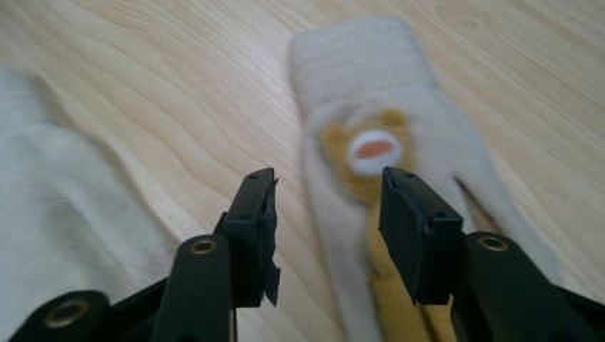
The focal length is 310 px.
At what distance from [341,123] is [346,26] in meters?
0.059

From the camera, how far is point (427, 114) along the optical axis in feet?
0.546

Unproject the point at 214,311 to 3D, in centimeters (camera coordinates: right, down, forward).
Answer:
(-1.4, 2.3, 5.0)

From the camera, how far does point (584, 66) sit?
0.609ft

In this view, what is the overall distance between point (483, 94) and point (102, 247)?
0.729 ft

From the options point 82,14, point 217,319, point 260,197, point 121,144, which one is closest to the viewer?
point 217,319

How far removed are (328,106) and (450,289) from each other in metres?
0.112

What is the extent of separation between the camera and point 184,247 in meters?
0.067

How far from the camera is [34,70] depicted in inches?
7.49

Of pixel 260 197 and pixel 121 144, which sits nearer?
pixel 260 197

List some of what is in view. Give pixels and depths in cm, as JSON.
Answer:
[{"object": "bear-face glove", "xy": [371, 146], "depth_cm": 13.9}]

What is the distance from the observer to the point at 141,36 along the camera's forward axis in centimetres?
19.8

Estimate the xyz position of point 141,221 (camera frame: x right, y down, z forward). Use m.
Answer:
(-0.082, 0.026, 0.158)

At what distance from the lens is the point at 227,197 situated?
16.2 centimetres

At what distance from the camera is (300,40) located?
0.573ft

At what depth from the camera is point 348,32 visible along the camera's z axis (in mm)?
172

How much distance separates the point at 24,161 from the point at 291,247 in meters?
0.136
